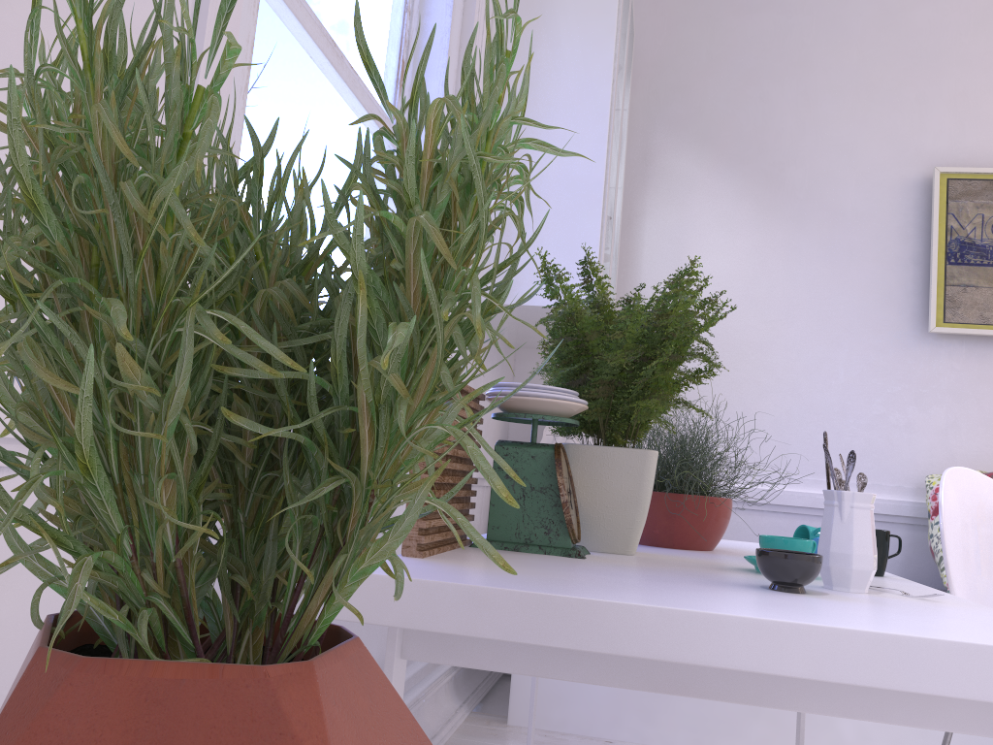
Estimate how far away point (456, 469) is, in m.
1.206
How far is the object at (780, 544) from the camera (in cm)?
131.2
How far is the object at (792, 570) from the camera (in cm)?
106.6
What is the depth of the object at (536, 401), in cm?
136.3
